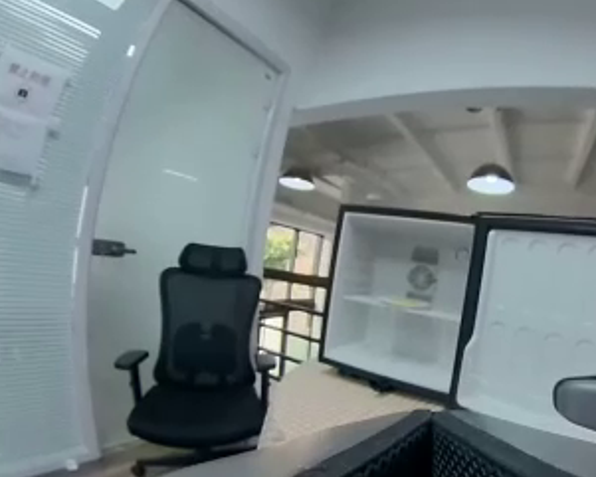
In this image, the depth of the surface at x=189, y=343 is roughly 151.1 centimeters.
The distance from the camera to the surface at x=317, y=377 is 82.3 centimeters.
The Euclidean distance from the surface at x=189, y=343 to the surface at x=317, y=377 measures 91.5 centimeters.
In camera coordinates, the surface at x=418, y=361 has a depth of 78.6 centimeters.
